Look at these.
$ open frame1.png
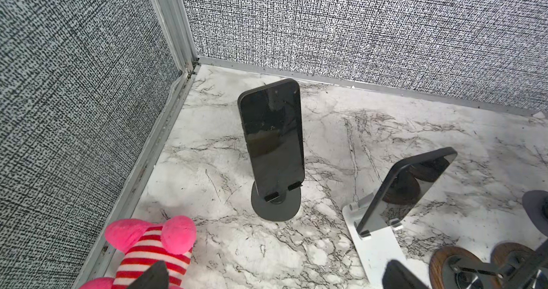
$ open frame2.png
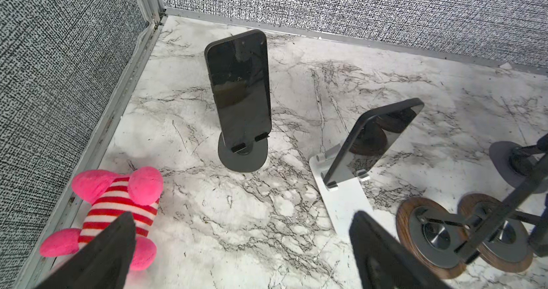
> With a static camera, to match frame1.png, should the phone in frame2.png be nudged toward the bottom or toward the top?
toward the bottom
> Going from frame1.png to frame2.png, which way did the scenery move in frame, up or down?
up
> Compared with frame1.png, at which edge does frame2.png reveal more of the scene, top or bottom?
bottom
